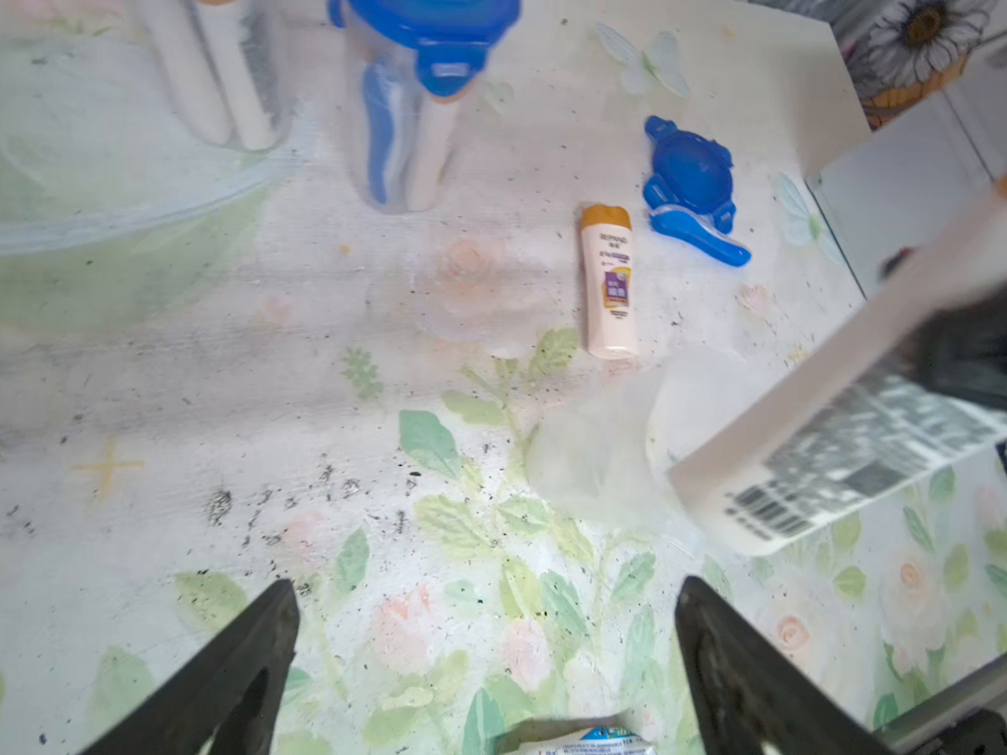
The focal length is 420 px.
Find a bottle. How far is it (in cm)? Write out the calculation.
Position in the image: (608, 242)
Edge pixels: (605, 206), (612, 359)
Size in pixels = sqrt((612 - 605)^2 + (359 - 206)^2) = 153 px
Actual size: about 12.2 cm
Depth = focal length * actual size / size in pixels = 420 * 12.2 / 153 = 33.5 cm
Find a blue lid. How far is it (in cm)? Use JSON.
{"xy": [452, 29], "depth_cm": 18.4}
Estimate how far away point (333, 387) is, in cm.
27.1
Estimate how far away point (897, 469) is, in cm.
13.5
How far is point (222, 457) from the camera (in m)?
0.244
